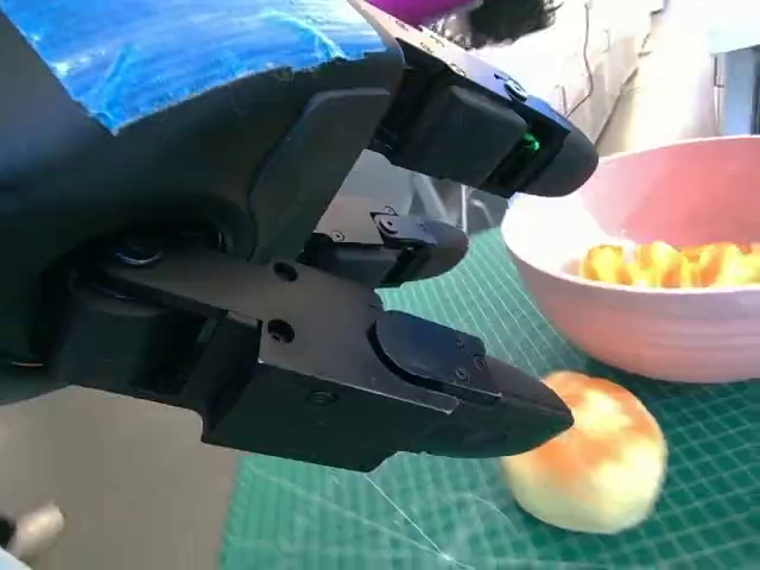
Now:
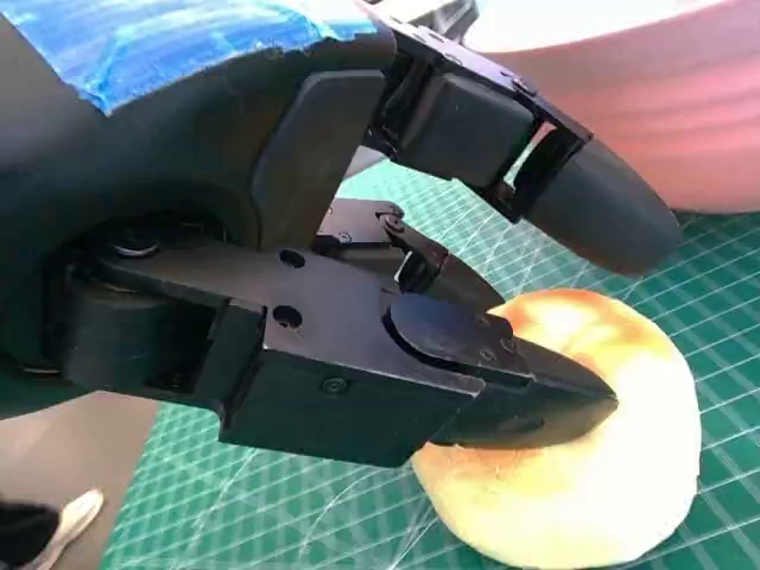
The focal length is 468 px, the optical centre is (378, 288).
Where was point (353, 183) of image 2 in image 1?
hidden
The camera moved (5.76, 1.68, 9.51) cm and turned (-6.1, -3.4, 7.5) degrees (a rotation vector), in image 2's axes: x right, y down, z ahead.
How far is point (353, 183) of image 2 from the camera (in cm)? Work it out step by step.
Same point in image 1: hidden, so can't triangulate
Depth by eye ≈ 41.1 cm
